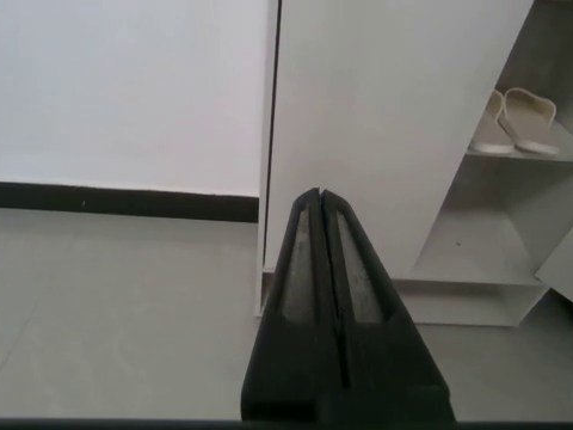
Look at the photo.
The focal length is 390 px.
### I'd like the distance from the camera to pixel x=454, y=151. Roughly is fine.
about 0.45 meters

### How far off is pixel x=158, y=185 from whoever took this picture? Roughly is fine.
about 0.76 meters

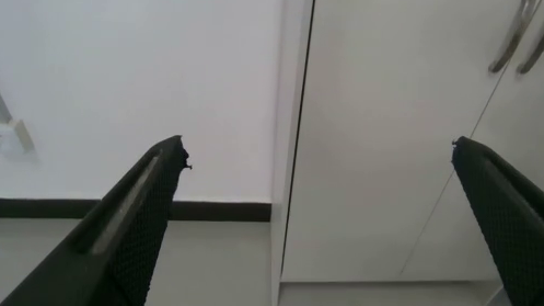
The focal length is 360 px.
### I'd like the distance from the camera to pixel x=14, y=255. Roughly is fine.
about 0.80 meters

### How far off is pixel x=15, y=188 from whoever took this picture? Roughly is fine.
about 0.82 meters

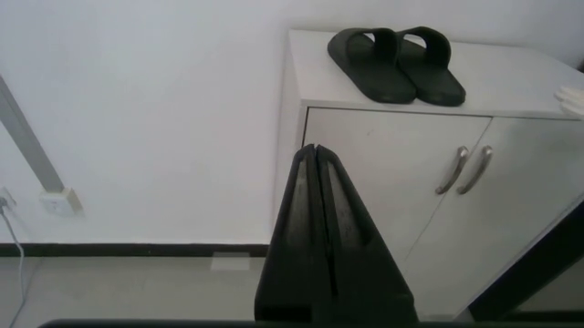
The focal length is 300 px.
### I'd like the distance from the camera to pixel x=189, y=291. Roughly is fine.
about 0.85 meters

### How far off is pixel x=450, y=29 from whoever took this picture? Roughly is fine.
about 0.56 meters

